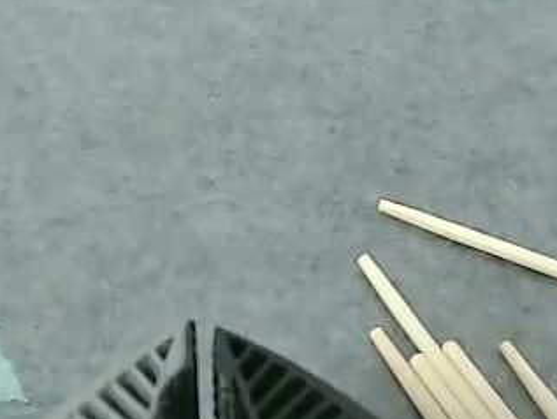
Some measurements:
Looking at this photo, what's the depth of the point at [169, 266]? about 0.27 meters
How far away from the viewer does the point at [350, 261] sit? about 0.27 meters
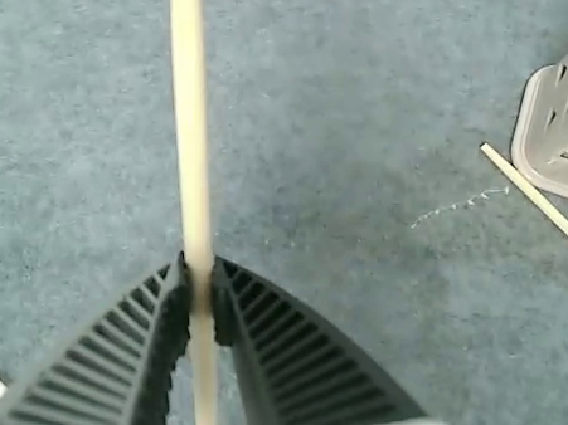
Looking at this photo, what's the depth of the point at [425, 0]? about 0.33 meters
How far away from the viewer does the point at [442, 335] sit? about 0.29 meters
